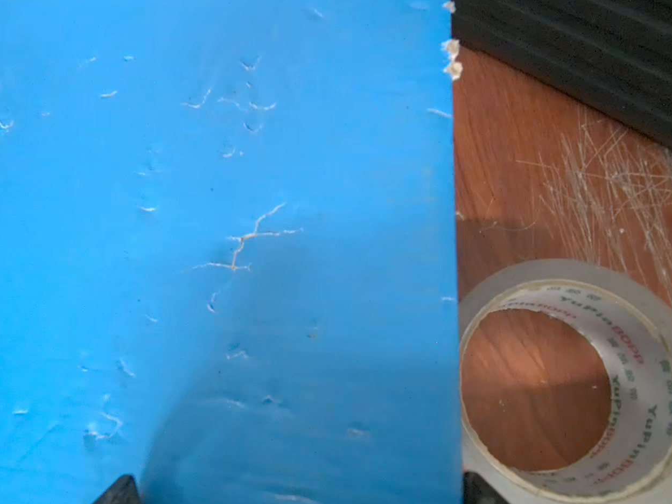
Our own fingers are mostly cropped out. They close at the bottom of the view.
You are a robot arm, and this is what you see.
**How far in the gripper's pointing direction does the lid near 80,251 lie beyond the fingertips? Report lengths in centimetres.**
Close to 4.7 centimetres.

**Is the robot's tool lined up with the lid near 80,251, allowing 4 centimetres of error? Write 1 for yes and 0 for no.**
0

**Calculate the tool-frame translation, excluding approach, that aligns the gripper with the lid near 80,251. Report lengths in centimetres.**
It's 7.3 centimetres to the left and 4.6 centimetres up.

